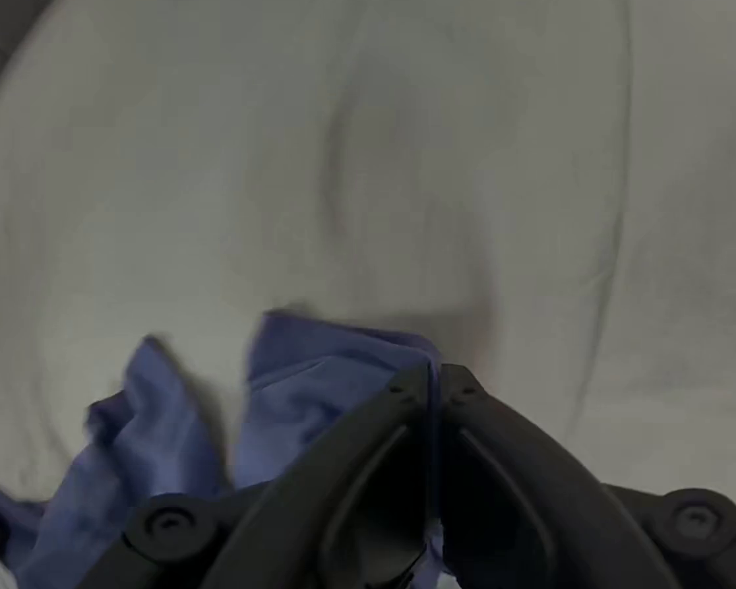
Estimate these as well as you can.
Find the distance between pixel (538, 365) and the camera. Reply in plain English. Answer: 14.8 centimetres.
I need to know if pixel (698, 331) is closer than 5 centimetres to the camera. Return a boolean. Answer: false
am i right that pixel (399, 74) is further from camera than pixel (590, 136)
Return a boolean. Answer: true
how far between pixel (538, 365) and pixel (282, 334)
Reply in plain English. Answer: The distance is about 11.5 centimetres.
